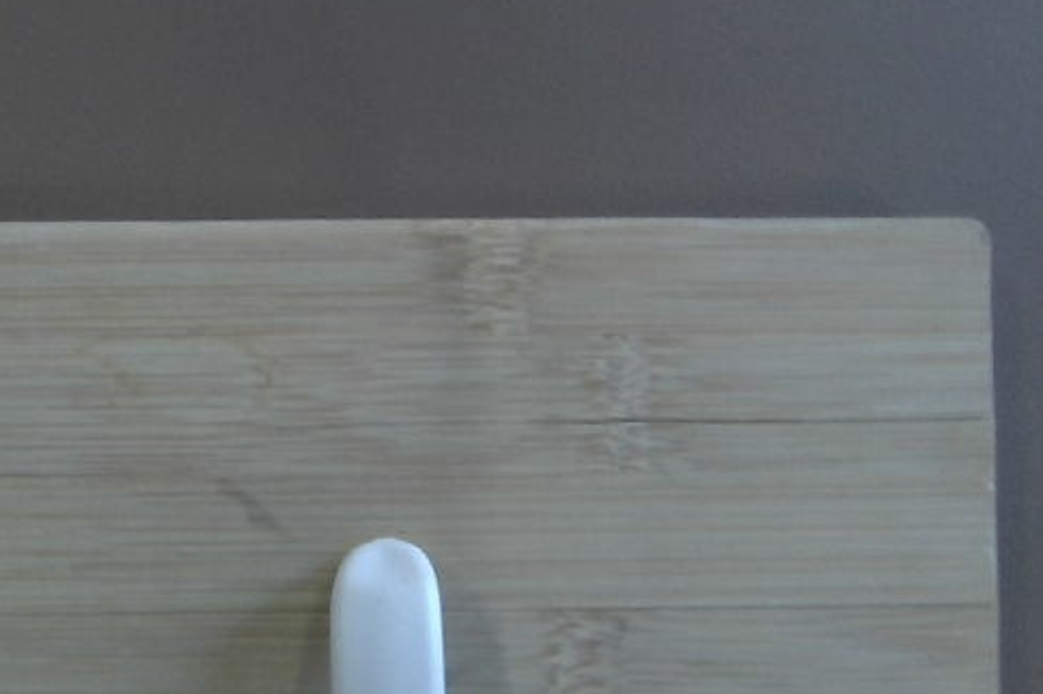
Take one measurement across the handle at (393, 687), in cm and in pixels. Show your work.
True size ≈ 1.7 cm
Endpoints: (333, 690), (444, 686)
Apparent size = √((444 − 333)² + (690 − 686)²) = 111 px
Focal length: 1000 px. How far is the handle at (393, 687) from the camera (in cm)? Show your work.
Distance from the camera = focal length × true size ÷ apparent size = 1000 × 1.7 ÷ 111 = 15.3 cm
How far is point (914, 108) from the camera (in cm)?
18.3
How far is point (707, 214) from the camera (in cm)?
18.1
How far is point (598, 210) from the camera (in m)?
0.182
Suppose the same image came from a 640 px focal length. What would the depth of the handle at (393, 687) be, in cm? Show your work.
Distance from the camera = focal length × true size ÷ apparent size = 640 × 1.7 ÷ 111 = 9.8 cm
